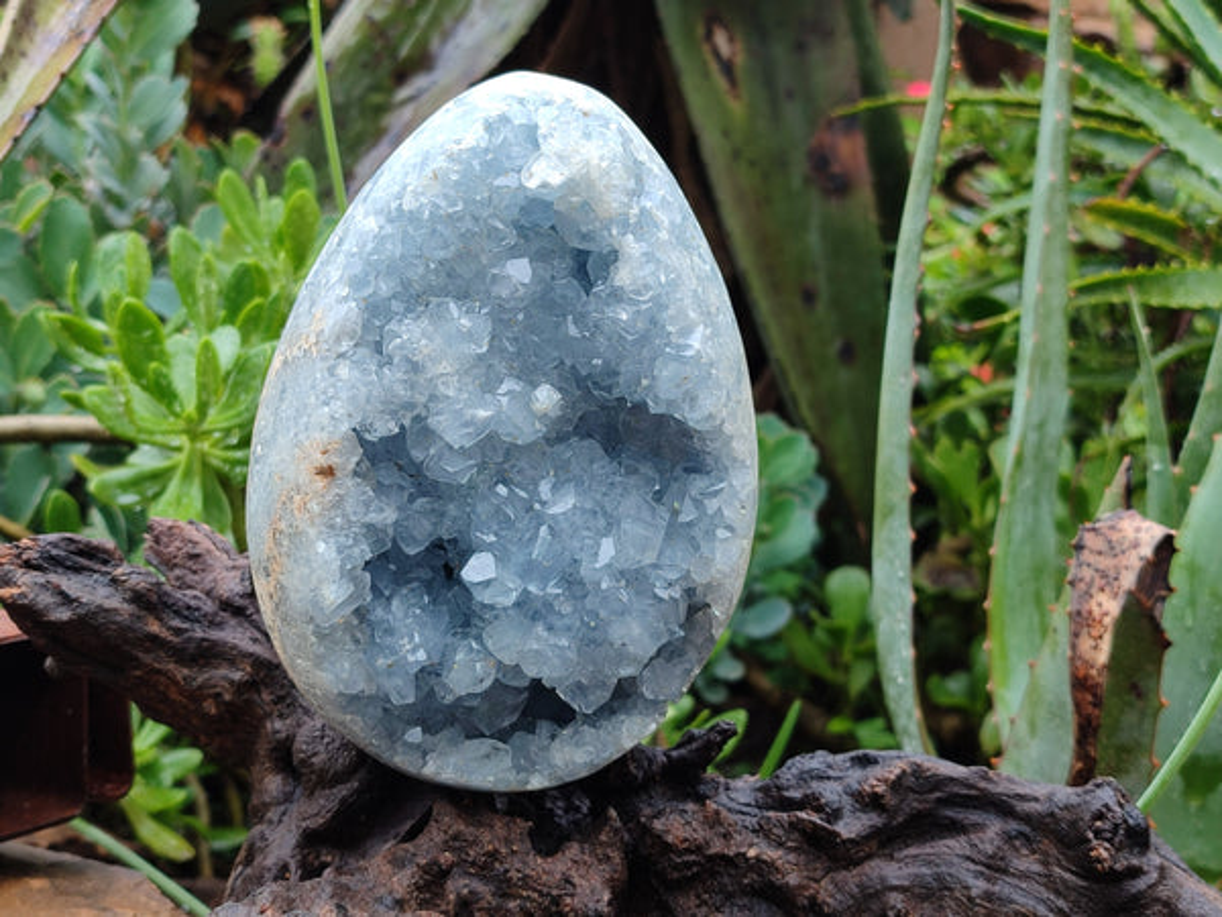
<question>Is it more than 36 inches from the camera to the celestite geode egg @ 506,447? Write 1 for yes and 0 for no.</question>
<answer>0</answer>
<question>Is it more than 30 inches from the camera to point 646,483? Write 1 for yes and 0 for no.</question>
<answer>0</answer>
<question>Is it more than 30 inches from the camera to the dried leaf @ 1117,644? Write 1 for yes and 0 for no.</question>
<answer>0</answer>
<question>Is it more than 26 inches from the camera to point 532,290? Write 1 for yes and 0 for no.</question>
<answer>0</answer>
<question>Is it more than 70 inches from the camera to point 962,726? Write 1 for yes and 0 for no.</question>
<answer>0</answer>
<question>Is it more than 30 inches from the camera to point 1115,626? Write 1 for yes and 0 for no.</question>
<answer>0</answer>
